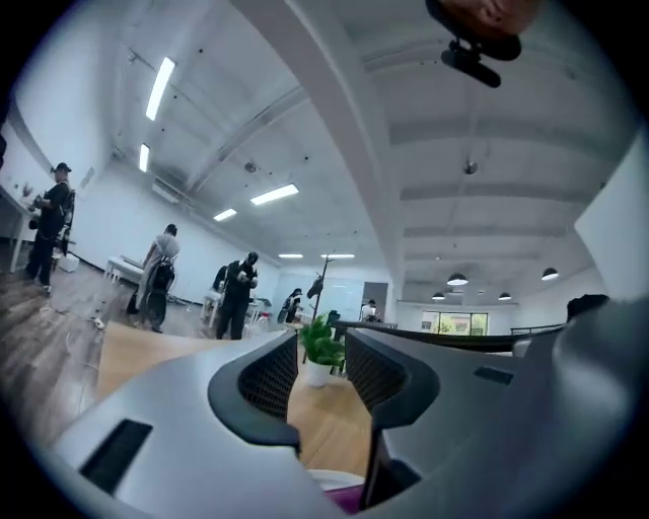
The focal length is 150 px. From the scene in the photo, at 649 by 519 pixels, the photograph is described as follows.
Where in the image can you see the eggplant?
(346, 497)

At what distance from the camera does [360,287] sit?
5481 millimetres

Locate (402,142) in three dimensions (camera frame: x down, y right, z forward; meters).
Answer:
(-1.881, 1.261, 1.979)

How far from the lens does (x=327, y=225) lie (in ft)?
16.184

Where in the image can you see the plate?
[322, 476]

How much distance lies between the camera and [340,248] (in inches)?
243.84

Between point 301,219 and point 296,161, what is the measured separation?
2.183 m

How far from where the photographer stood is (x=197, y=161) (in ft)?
9.167

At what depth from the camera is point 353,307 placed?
5221mm

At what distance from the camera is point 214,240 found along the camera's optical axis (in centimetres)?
504.3

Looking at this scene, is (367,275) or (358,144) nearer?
(358,144)

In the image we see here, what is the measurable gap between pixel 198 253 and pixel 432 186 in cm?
710.6

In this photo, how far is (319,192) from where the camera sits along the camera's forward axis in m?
3.625

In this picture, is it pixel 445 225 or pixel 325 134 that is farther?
pixel 445 225

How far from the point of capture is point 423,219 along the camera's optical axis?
349.4cm

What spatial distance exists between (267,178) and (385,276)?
4.884 meters

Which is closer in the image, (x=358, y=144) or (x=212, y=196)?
(x=358, y=144)

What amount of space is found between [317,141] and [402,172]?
167.7cm

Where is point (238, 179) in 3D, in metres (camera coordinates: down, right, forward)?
(-2.116, -2.315, 3.567)
